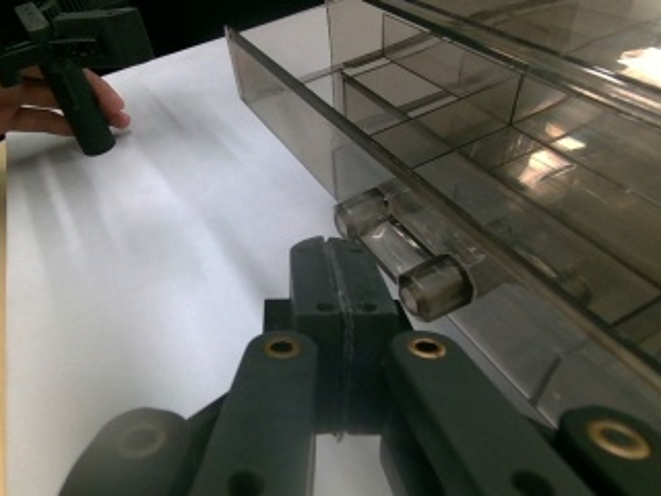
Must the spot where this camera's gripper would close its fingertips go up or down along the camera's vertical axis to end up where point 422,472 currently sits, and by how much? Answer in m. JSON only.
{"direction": "down", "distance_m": 0.023}

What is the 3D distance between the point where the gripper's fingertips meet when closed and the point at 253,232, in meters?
0.125

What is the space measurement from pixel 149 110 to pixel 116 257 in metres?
0.159

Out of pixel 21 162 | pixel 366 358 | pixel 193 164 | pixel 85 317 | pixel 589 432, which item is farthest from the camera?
pixel 21 162

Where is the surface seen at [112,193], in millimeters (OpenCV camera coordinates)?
(-136, -34, 268)

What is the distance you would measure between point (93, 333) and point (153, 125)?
0.596ft

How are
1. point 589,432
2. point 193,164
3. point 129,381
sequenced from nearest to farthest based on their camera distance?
point 589,432 < point 129,381 < point 193,164

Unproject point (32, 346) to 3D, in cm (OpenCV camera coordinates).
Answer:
(-13.7, 4.5, 19.3)

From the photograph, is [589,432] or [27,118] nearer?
[589,432]

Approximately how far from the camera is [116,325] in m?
0.198

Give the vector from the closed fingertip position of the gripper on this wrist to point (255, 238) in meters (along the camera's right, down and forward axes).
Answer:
(-0.037, -0.011, 0.115)

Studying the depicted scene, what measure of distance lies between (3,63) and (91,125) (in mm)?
104

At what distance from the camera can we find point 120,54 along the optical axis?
0.191 metres

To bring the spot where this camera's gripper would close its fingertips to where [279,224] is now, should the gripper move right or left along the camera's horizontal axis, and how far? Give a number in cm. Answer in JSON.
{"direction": "left", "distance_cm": 2.4}

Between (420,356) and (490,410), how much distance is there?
13 millimetres

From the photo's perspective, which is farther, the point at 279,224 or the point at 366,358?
the point at 279,224

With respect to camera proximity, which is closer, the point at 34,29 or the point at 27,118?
the point at 34,29

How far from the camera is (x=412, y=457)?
63mm

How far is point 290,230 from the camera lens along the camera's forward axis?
0.229 meters

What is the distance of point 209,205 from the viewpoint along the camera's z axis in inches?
9.83

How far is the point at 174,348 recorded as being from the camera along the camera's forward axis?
186mm

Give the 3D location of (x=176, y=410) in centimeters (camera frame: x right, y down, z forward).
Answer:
(-5.9, 6.2, 16.7)

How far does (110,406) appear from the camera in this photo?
170mm

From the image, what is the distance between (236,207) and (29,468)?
150mm

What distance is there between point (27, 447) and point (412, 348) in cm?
17.0

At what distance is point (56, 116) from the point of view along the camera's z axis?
0.988ft

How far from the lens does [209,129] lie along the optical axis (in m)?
0.308
